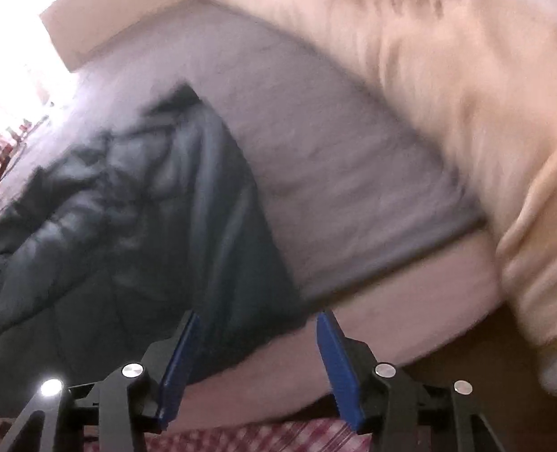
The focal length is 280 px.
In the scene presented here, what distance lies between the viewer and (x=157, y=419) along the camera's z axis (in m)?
0.053

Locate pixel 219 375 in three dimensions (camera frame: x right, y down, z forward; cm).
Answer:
(-4.0, 10.4, 16.9)

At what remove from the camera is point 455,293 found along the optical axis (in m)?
0.170

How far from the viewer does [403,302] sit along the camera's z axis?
0.559ft

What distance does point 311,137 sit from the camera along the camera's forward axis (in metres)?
0.279

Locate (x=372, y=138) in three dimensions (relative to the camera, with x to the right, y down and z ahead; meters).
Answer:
(0.096, -0.090, 0.262)

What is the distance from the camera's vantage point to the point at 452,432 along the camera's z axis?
0.047 m

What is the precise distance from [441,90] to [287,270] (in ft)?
0.651

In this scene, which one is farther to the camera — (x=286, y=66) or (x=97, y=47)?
(x=97, y=47)

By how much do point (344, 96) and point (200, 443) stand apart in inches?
15.21

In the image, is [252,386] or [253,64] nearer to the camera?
[252,386]

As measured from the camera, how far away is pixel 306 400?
6.22 inches

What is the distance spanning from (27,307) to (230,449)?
0.238m

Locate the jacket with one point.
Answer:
(113, 242)

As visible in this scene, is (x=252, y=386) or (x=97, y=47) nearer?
(x=252, y=386)

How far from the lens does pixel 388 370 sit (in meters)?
0.071

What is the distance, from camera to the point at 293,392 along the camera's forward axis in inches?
6.29

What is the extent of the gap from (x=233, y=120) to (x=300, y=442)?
341 mm
